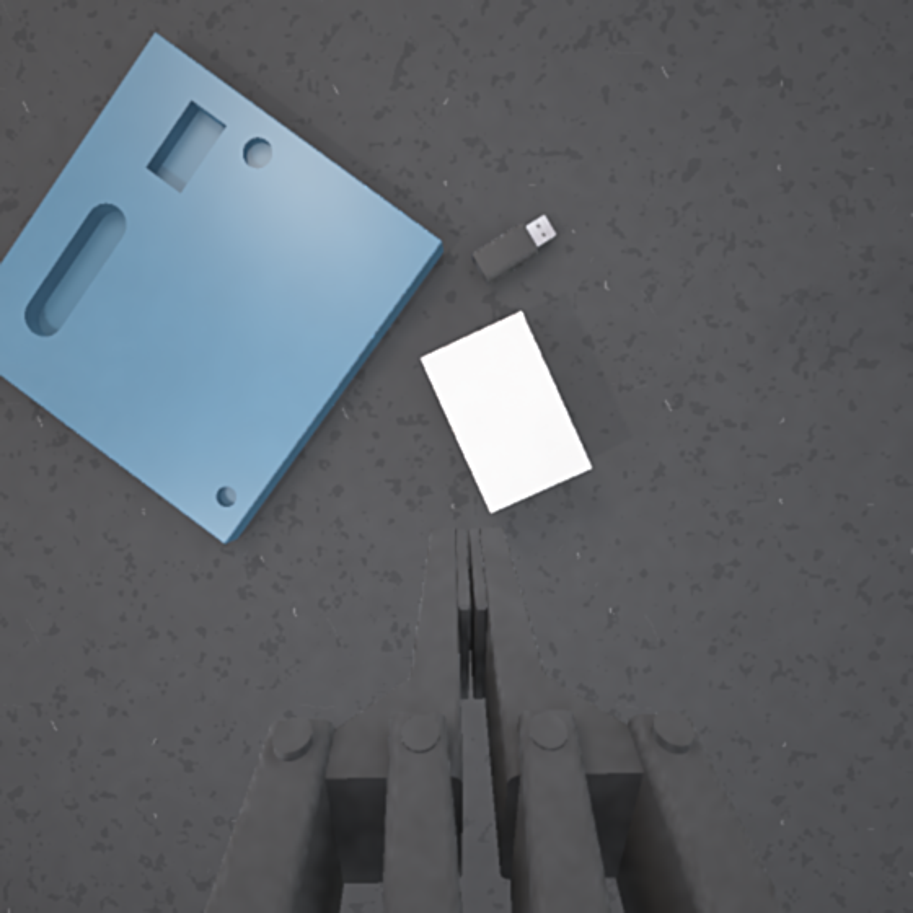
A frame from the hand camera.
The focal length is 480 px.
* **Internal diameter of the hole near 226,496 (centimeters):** 1 centimeter
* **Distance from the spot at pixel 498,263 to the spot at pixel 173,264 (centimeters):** 17 centimeters
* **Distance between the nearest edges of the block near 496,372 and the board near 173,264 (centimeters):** 3 centimeters
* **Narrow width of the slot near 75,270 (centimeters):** 2 centimeters
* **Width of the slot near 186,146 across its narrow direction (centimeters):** 2 centimeters
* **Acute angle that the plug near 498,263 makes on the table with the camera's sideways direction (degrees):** 31°
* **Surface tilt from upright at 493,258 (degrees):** 90°
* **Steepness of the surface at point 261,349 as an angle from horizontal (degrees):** 0°
